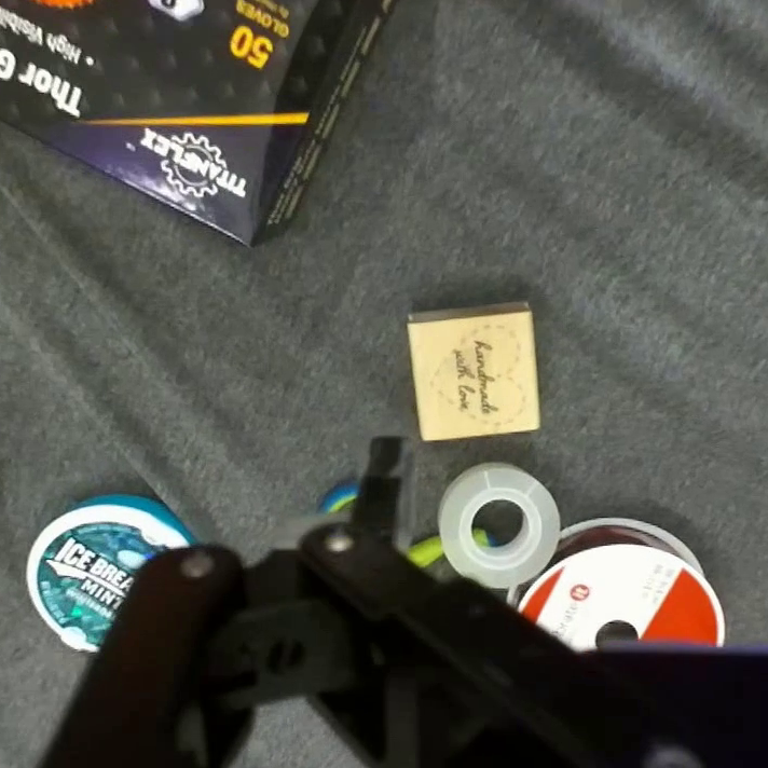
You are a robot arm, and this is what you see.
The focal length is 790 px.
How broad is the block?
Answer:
Approx. 5.1 cm.
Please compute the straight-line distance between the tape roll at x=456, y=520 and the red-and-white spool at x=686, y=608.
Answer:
Approx. 11.3 cm.
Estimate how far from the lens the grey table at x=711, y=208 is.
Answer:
Approx. 32.7 cm.
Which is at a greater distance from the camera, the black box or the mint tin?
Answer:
The mint tin.
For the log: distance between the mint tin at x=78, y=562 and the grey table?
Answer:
Approx. 31.3 cm.
